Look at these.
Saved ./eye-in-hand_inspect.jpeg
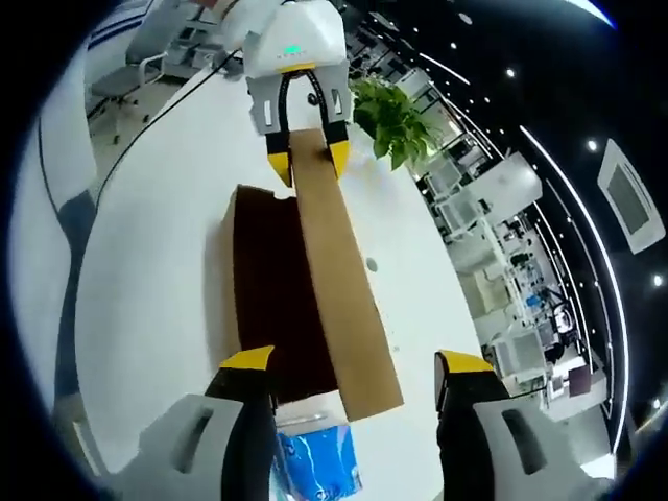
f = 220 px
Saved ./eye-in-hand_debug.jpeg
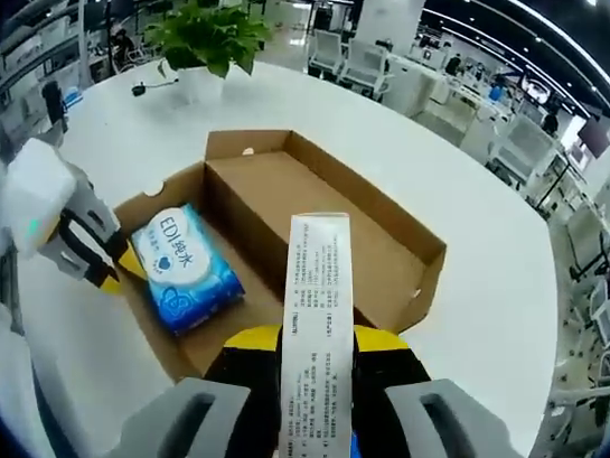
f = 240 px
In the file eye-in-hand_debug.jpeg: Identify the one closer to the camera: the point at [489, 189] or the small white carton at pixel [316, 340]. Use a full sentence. Out of the point at [489, 189] and the small white carton at pixel [316, 340], closest to the camera is the small white carton at pixel [316, 340].
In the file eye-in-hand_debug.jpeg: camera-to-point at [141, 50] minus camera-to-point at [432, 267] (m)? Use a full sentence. The front-to-back separation from the point at [432, 267] back to the point at [141, 50] is 2.74 m.
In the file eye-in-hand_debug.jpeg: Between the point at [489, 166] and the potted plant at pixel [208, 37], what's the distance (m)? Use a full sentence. The potted plant at pixel [208, 37] lies at a distance from the point at [489, 166] of about 2.80 m.
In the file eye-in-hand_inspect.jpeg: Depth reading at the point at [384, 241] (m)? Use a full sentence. Measured from the camera, the point at [384, 241] is 0.63 m away.
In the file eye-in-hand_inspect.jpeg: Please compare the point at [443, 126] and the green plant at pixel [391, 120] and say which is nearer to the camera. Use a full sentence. Between the point at [443, 126] and the green plant at pixel [391, 120], the one closer to the camera is the green plant at pixel [391, 120].
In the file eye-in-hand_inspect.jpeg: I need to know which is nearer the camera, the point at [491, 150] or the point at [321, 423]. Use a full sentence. For the point at [491, 150] versus the point at [321, 423], closer to the camera is the point at [321, 423].
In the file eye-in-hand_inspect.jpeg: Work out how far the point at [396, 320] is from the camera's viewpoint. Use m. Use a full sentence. Seen from the camera, the point at [396, 320] lies at a depth of 0.50 m.
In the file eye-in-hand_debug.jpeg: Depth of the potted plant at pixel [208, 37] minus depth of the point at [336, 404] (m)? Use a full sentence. The camera's distance to the potted plant at pixel [208, 37] is greater than its distance to the point at [336, 404] by 0.34 m.
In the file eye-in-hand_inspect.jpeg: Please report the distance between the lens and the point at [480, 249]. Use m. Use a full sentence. Measured from the camera, the point at [480, 249] is 2.70 m away.
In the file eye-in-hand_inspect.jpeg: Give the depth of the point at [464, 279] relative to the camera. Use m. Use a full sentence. The estimated depth of the point at [464, 279] from the camera is 3.36 m.
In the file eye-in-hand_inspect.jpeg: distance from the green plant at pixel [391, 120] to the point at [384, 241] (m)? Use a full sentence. Measured in 3D, the distance from the green plant at pixel [391, 120] to the point at [384, 241] is 0.39 m.
